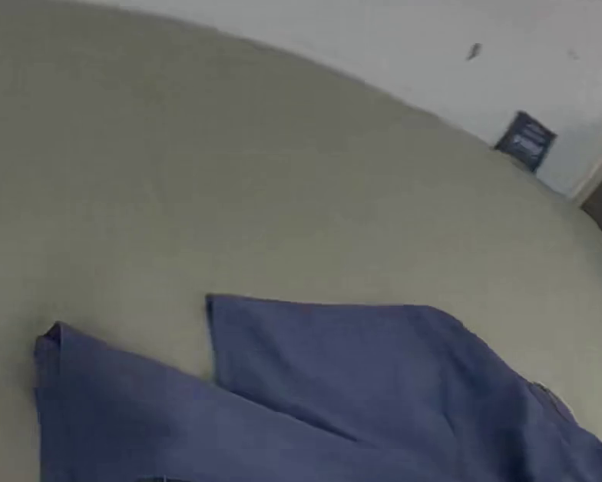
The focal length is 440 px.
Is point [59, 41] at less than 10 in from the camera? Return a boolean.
False

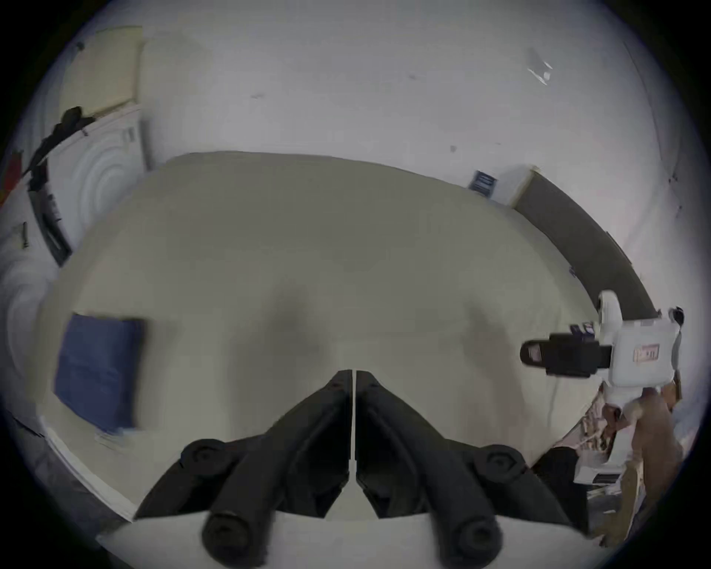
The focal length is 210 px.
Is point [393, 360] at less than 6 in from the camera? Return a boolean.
False

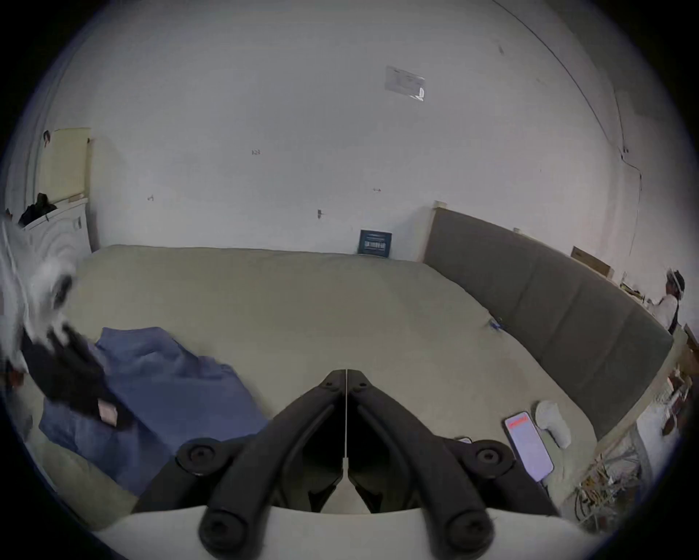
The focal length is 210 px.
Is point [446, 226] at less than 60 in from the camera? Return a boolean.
True

